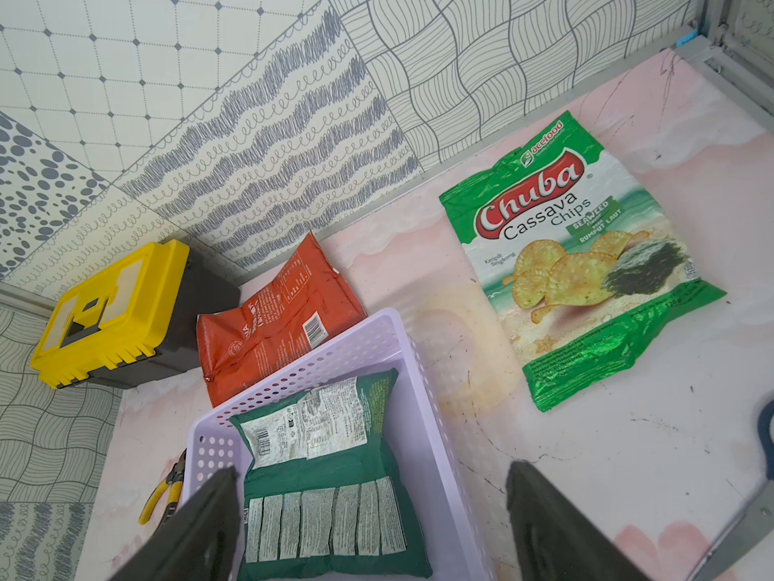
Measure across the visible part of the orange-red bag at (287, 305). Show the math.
Actual size ≈ 27.2 cm
Opposite edges: (200, 358), (339, 274)
Apparent size = √((339 - 200)² + (358 - 274)²) = 162 px
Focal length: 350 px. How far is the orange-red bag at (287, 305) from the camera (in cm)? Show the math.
Depth = focal length · actual size / apparent size = 350 · 27.2 / 162 = 58.8 cm
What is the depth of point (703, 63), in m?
0.411
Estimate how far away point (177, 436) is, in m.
0.615
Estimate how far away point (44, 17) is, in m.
0.366
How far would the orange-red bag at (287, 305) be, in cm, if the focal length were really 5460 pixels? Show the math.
Depth = focal length · actual size / apparent size = 5460 · 27.2 / 162 = 916.7 cm
